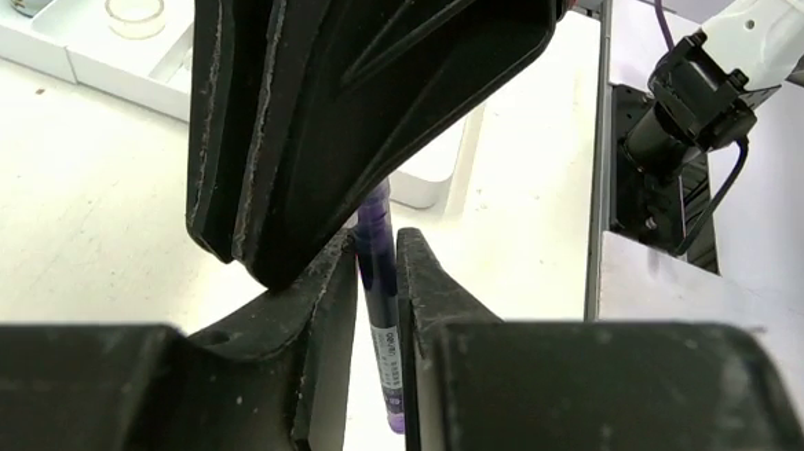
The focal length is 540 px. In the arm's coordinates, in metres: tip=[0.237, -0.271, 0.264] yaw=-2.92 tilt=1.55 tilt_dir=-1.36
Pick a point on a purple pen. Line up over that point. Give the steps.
Purple pen: at (375, 248)
Going straight down, the gripper lands at: (377, 239)
Error right in the picture ≈ -0.003 m
Error up in the picture ≈ -0.013 m
Picture right, in the arm's axes = (cos(yaw), sin(yaw)) = (cos(-2.92), sin(-2.92)) = (-0.976, -0.220)
Picture up, in the arm's axes = (-sin(yaw), cos(yaw)) = (0.220, -0.976)
Move = error right · picture right + error up · picture up = -0.003 · (-0.976, -0.220) + (-0.013) · (0.220, -0.976) = (0.000, 0.013) m
New position = tip + move = (0.237, -0.271) + (0.000, 0.013) = (0.237, -0.258) m
Distance to move = √(0.000² + 0.013²) = 0.013 m
Already lined up (within 0.02 m)? 0.013 < 0.02, so yes
